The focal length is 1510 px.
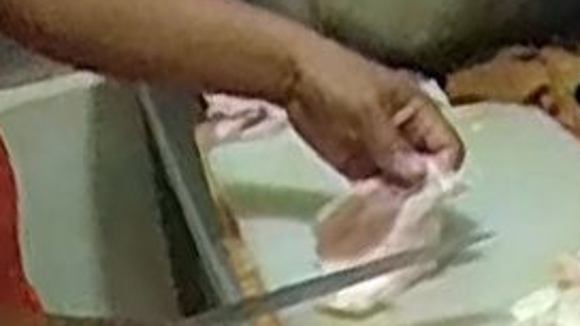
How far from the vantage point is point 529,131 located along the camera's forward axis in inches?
45.98

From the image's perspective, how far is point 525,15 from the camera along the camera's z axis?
136.0 centimetres

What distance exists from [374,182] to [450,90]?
279mm

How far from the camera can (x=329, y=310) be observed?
93.9 cm

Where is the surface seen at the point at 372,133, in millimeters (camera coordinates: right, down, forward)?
(54, -20, 999)

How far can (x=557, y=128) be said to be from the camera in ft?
3.80

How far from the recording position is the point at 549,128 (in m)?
1.16

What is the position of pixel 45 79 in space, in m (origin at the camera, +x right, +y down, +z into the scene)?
(-0.281, -0.096, 1.779)

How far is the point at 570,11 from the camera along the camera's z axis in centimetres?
136.5

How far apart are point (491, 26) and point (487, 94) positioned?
149 millimetres

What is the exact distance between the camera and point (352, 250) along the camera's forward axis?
3.307ft

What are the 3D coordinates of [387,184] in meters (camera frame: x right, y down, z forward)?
(0.065, 0.014, 1.007)

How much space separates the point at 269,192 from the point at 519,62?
0.23 metres

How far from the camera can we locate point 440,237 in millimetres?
981

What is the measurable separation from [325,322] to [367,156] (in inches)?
4.87

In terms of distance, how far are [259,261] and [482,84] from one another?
273 millimetres

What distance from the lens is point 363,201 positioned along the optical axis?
1013mm
